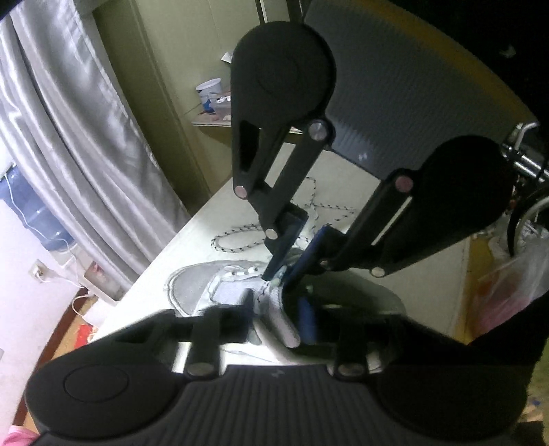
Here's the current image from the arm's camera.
Prompt: The spot at 372,437 vs the spot at 184,179: is the first one nearer the camera? (yes/no)
Response: Yes.

Prompt: Can you measure the spot at 176,262 to the spot at 184,179?
Response: 78.3cm

Prompt: How far is the spot at 437,226 from me, looking through this camera?
Response: The depth is 6.5cm.

Prompt: Distance of the spot at 133,124 from the lens?
Response: Looks like 53.0cm.

Prompt: Give me the range from the camera to the spot at 465,271.
Response: I'd estimate 24.0cm.

Prompt: Distance from camera to the spot at 165,72: does it exceed 100cm? (yes/no)
Response: No.

